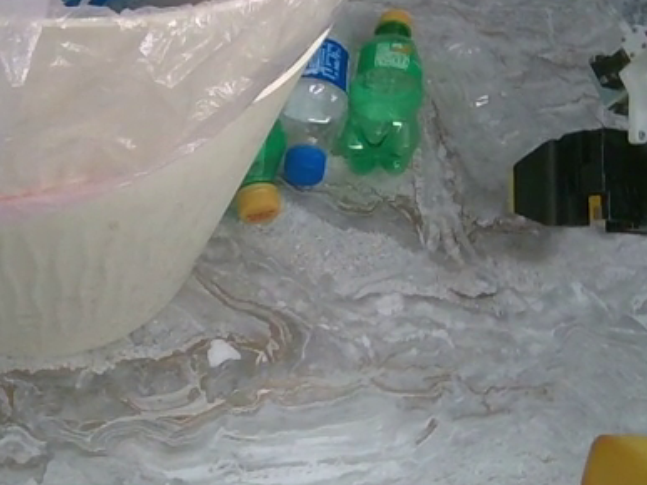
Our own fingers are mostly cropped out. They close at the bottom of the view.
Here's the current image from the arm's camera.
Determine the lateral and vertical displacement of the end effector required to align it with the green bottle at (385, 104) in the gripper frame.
right 104 mm / down 59 mm
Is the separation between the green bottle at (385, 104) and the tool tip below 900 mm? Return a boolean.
true
